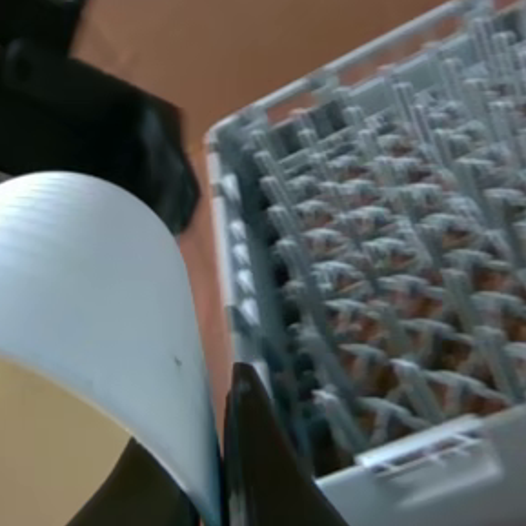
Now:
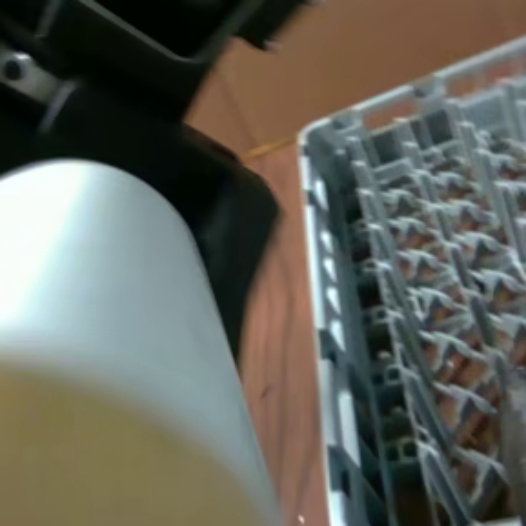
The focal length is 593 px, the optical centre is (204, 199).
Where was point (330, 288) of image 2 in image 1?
[242, 271]
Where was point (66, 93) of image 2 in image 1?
moved
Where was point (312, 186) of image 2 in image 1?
[221, 179]
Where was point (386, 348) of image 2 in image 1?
[297, 320]
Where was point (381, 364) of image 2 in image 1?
[292, 335]
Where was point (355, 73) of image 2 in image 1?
[259, 73]
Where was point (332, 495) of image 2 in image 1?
hidden
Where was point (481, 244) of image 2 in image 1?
[378, 217]
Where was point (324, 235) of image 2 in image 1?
[236, 224]
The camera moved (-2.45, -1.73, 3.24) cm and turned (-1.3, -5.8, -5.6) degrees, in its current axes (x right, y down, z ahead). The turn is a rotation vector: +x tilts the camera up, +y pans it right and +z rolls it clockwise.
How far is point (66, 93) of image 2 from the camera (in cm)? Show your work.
Match in image 1: it moved, so can't triangulate
Estimated depth ~ 16.2 cm
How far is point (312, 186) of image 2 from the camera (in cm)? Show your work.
Match in image 1: (221, 179)
Lens distortion: small
With the camera's turn undone = (221, 179) rotated by (1.3, 5.8, 5.6) degrees = (284, 170)
Parallax in x = 284 - 312 = -28 px
Pixels from centre = 284 - 204 = 80 px
Depth = (focal length * move right - pixels from centre * move ahead) / parallax = (593 * (-2.45) - 80 * 3.24) / (-28) = (-1452.85 - 259.2) / (-28) = -1712.05 / (-28) = 61.1 cm
